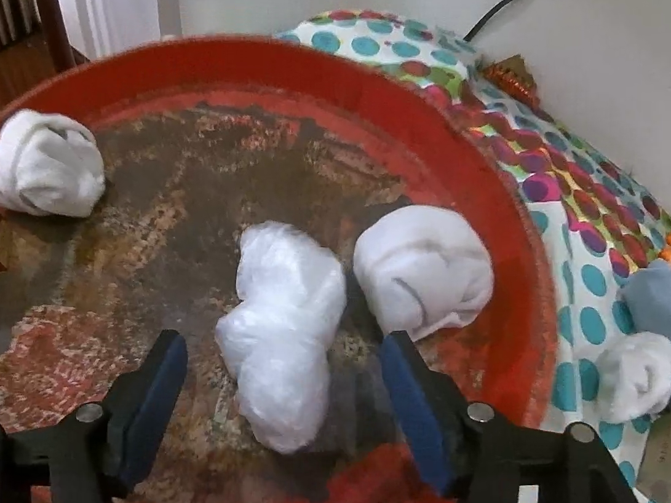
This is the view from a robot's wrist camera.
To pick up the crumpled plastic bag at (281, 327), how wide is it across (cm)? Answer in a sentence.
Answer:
The breadth of the crumpled plastic bag at (281, 327) is about 4.0 cm.
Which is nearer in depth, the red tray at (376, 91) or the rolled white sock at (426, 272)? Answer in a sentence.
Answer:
For the red tray at (376, 91) versus the rolled white sock at (426, 272), closer to the camera is the rolled white sock.
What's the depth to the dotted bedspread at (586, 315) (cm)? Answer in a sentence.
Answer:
The dotted bedspread at (586, 315) sits 16.8 cm from the camera.
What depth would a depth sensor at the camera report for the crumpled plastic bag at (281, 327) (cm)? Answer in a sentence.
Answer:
From where the picture was taken, the crumpled plastic bag at (281, 327) is about 12.0 cm away.
